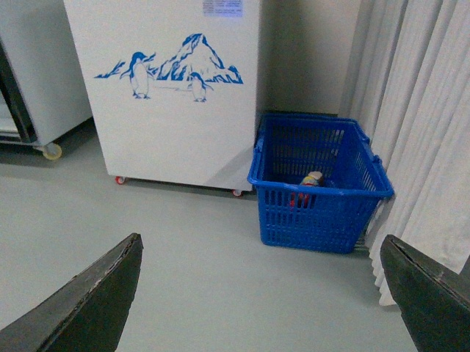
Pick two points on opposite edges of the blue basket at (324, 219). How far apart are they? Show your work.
True size ≈ 33.0 cm
Edges: (249, 175), (393, 191)
Size in pixels = √((393 − 249)² + (191 − 175)²) = 145 px
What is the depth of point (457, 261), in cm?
48.9
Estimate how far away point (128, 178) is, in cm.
107.4
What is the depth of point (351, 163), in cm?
91.3
